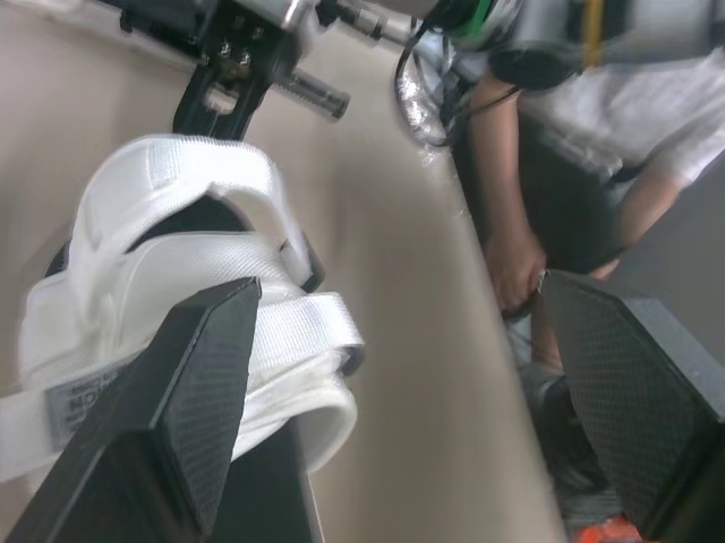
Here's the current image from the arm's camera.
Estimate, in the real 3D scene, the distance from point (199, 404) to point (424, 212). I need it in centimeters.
Approx. 28.5 centimetres.

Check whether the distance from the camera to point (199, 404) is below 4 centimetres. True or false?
False.

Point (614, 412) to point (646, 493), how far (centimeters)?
Approx. 1.2 centimetres.

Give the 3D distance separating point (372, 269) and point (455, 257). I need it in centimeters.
Approx. 7.3 centimetres.

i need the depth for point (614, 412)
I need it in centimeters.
Approx. 7.4 centimetres.

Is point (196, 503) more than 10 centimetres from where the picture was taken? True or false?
False.

